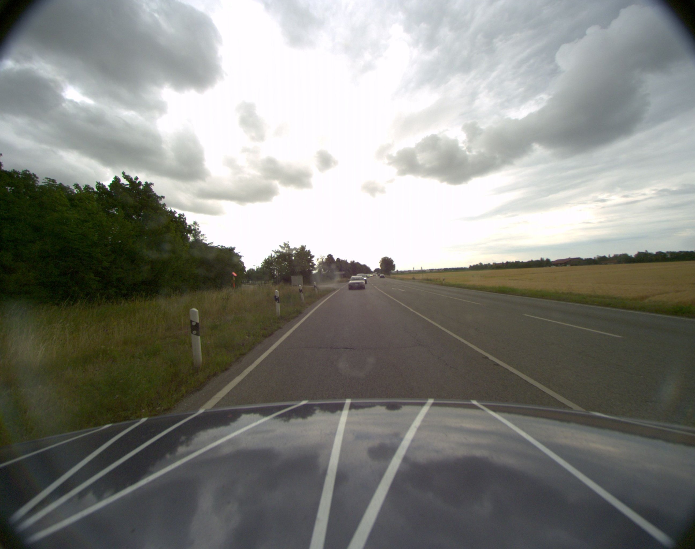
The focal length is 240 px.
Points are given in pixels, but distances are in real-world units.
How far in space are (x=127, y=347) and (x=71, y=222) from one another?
10571mm

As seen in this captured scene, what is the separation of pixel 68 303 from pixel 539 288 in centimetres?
3065

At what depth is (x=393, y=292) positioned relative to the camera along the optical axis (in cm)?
2088

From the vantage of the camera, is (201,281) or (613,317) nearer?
(613,317)

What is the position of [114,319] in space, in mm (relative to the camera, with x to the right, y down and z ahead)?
(-9025, 1633, 9398)

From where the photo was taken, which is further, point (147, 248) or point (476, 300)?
point (147, 248)

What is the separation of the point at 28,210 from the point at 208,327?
11823 mm

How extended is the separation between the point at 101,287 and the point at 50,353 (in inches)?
436

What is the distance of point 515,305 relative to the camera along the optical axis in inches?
456

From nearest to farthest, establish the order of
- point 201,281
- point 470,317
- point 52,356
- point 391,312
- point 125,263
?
point 52,356, point 470,317, point 391,312, point 125,263, point 201,281

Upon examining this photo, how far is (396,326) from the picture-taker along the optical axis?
755 cm

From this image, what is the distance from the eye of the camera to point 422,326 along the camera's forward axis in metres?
7.57

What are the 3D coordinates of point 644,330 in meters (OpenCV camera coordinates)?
(7.85, 1.41, 6.47)

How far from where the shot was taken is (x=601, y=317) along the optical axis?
8.31 meters

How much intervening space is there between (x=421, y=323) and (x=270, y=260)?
54.8 metres

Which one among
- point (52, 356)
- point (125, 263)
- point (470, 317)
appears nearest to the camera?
point (52, 356)

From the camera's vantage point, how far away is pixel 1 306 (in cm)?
954

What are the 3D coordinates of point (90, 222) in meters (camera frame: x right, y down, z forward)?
(-13.89, -2.93, 13.14)

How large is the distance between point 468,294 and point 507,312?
8119mm

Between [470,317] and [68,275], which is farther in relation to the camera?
[68,275]

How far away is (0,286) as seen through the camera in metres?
9.55

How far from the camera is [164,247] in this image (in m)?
15.9

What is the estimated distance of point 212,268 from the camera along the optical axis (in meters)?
22.6
